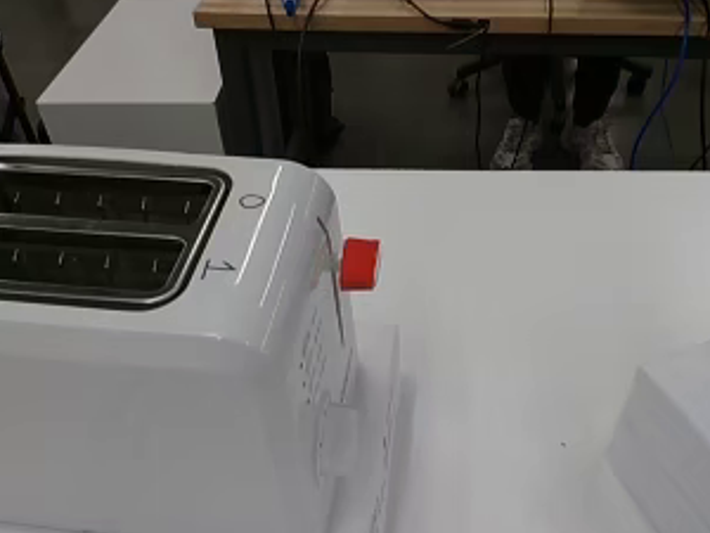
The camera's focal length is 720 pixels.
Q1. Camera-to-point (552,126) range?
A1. ~7.5 feet

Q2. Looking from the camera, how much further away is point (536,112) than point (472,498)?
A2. ~5.4 feet

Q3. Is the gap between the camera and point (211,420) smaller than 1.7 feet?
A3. yep

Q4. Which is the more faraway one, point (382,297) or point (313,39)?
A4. point (313,39)

